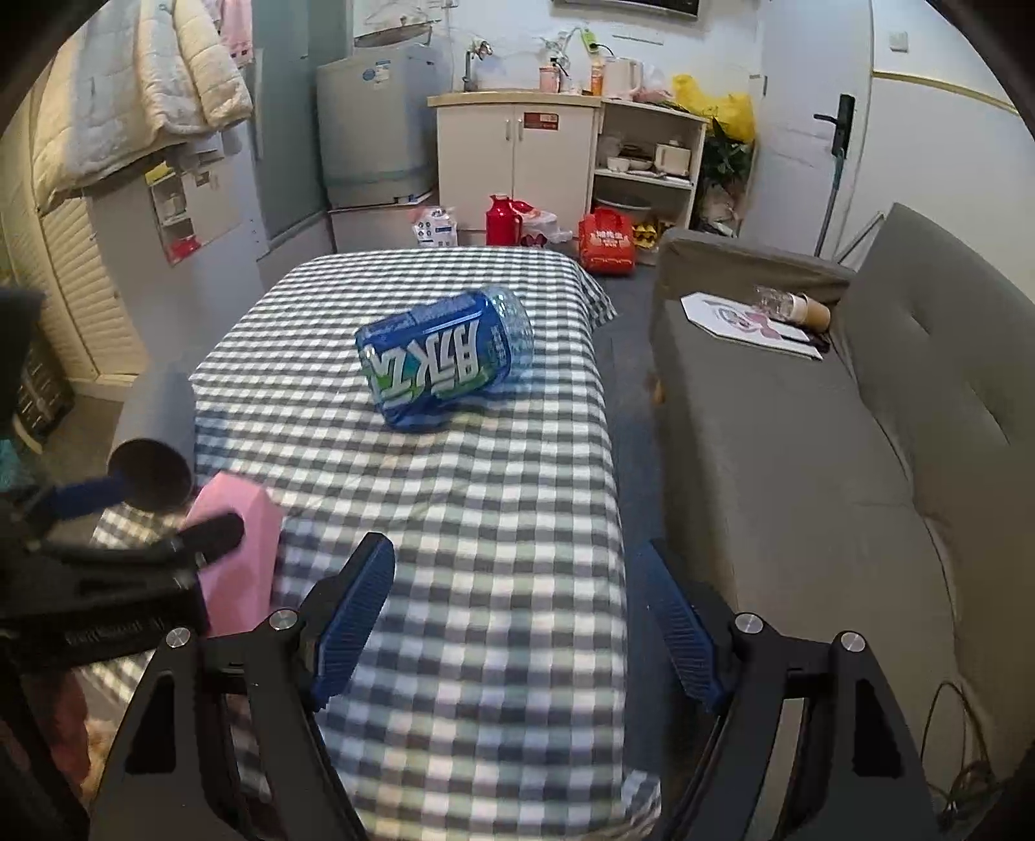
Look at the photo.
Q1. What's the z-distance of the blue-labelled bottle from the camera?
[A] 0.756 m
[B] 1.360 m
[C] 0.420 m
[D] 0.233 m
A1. D

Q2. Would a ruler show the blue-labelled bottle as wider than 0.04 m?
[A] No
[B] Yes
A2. B

